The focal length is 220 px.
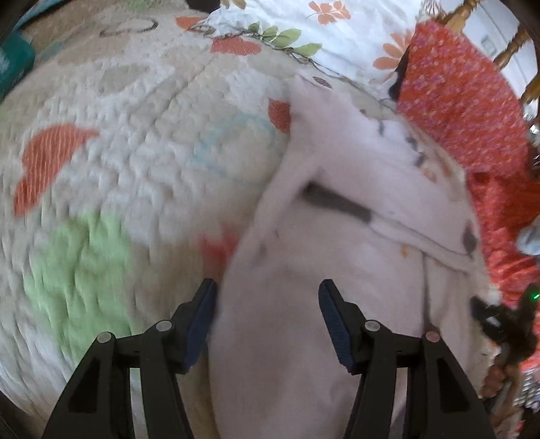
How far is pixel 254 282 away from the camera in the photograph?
132mm

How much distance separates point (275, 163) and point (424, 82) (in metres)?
0.539

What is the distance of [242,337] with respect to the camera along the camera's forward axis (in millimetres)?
114

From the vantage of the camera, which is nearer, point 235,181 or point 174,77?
point 235,181

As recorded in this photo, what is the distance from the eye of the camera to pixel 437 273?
0.701 ft

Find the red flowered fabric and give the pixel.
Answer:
[457,97]

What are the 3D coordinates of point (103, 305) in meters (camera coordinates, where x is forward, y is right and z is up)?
(0.087, -0.093, -0.047)

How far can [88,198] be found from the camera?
0.345ft

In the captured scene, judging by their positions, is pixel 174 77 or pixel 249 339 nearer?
pixel 249 339

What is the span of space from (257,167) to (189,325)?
0.460ft

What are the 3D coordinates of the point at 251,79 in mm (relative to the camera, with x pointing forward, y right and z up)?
(240, -24, 184)

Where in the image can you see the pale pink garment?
(342, 237)

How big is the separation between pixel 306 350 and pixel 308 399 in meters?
0.038

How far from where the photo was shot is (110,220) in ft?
0.358

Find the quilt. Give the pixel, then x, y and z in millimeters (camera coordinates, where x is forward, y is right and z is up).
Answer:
[131,132], at (141, -113, 73)

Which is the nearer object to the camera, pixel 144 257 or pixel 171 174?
pixel 144 257

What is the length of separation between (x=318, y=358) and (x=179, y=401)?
112mm

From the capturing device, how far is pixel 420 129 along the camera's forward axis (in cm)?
46.1

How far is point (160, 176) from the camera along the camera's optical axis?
13.9 centimetres

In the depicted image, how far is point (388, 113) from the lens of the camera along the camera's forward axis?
368 mm
